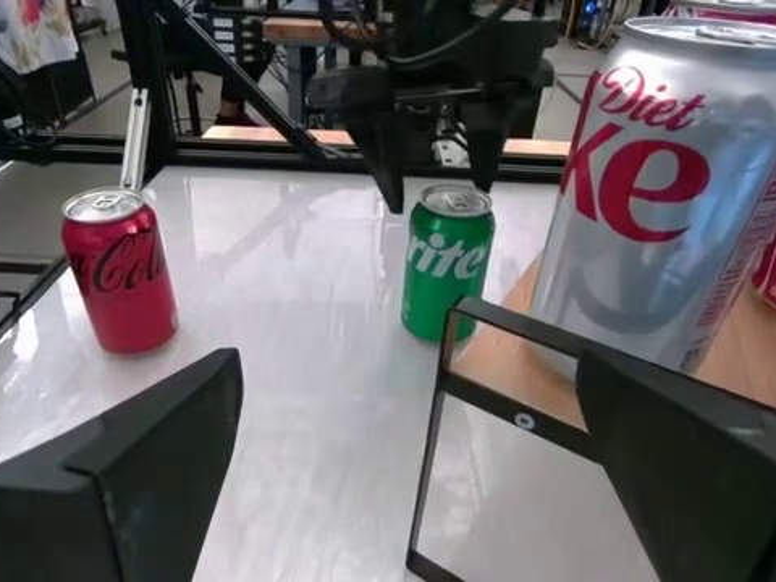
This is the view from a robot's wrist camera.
gripper translation to the Diet Coke can at pixel (707,110): right by 0.077 m, up by 0.053 m, forward by 0.046 m
the red can at pixel (110,227) depth along approach from the gripper tips: 0.262 m
the green can at pixel (451,215) left/right of gripper: right
the green can at pixel (451,215) along-axis distance ahead of gripper: 0.277 m
the red can at pixel (110,227) horizontal offset from tool tip: left by 0.191 m
